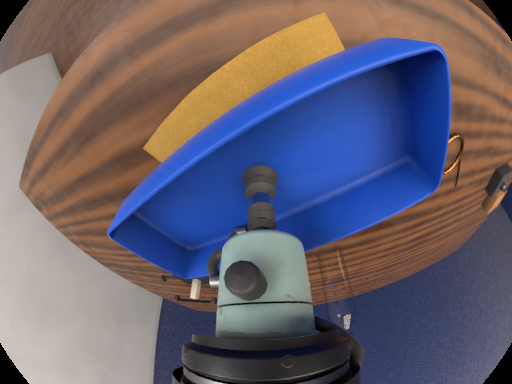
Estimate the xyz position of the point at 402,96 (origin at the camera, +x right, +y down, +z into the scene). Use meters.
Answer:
(0.093, -0.061, 0.075)

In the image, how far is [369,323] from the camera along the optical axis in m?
0.71

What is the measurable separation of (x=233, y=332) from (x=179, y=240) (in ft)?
0.53

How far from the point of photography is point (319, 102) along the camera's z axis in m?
0.09

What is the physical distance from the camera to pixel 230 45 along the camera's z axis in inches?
4.23

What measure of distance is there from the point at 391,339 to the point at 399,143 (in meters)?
1.23

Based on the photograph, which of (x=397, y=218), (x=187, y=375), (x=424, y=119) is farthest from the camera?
(x=397, y=218)

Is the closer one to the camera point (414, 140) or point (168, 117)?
point (414, 140)

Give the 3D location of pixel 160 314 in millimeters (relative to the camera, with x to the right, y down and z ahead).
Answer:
(-792, 1016, 1093)

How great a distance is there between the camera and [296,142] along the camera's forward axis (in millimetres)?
105

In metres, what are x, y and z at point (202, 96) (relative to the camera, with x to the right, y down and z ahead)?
(-0.047, -0.083, 0.137)

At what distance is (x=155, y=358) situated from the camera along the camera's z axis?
799 mm

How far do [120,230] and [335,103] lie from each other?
194 millimetres

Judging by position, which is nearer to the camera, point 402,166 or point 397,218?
point 402,166

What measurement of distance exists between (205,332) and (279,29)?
4.730 feet

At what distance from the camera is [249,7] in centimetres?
8.4

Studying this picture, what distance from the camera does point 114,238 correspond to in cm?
12.0

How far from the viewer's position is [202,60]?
0.377 feet

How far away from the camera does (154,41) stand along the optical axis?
0.313 ft

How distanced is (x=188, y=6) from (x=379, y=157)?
0.626 ft

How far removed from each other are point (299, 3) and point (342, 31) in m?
0.04

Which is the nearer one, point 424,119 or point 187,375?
point 187,375

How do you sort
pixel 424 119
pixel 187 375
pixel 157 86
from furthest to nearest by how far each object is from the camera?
pixel 157 86
pixel 424 119
pixel 187 375
